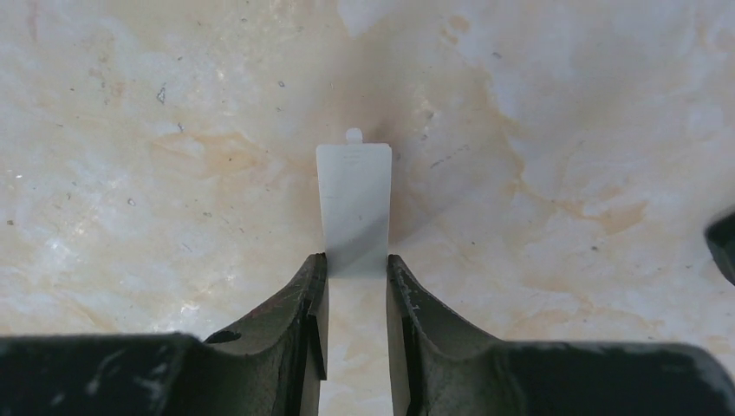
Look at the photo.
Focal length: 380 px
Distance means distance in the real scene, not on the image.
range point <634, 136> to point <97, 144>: 20 centimeters
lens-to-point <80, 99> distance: 12 centimeters
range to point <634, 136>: 14 centimeters
